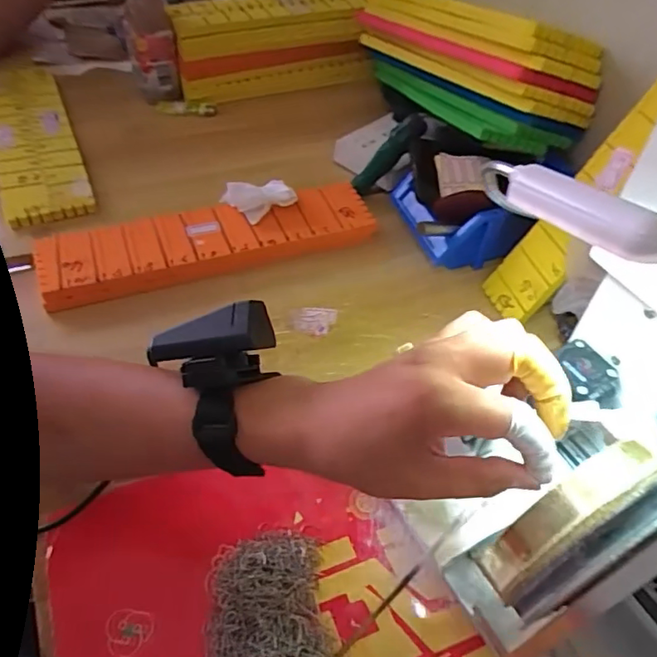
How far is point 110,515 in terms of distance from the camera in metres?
0.472

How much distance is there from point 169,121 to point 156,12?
138mm

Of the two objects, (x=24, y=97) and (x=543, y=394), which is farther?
(x=24, y=97)

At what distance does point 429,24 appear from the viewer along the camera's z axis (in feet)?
2.343

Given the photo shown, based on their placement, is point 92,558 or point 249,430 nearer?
point 249,430

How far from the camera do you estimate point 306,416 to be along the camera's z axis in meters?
0.311

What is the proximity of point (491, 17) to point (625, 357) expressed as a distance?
1.302 ft

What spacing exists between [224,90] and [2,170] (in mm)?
338

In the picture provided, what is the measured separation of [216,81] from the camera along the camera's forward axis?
0.870 m

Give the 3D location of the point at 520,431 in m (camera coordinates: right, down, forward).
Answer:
(0.092, 0.050, 0.273)

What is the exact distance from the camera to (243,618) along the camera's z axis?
38.1 centimetres

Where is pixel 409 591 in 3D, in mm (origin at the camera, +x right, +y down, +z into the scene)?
(58, 189, 405)

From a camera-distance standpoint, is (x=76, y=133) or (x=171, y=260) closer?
(x=171, y=260)

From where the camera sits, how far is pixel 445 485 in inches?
11.70

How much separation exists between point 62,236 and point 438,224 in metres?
0.396

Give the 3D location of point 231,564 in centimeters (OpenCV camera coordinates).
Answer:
(-7.1, 17.2, 41.2)

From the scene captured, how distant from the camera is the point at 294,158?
31.11 inches

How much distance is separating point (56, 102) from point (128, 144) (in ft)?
0.477

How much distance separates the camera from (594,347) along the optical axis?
42.7cm

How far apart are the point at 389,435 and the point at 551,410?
85 mm

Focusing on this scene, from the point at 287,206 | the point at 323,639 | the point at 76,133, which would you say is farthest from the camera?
the point at 76,133

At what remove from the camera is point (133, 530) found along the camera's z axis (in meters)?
0.472

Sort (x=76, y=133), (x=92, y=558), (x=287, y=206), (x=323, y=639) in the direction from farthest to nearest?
(x=76, y=133)
(x=287, y=206)
(x=92, y=558)
(x=323, y=639)
